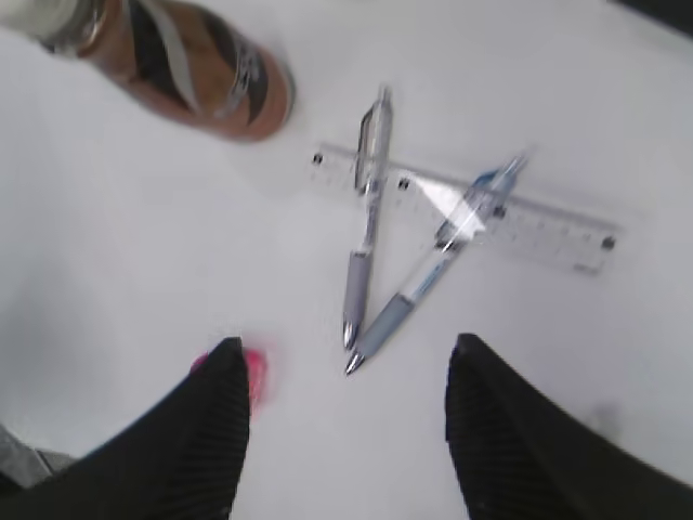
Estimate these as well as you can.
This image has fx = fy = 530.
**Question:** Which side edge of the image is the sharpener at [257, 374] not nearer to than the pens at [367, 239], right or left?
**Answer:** right

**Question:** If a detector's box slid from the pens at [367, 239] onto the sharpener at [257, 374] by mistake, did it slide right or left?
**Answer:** left

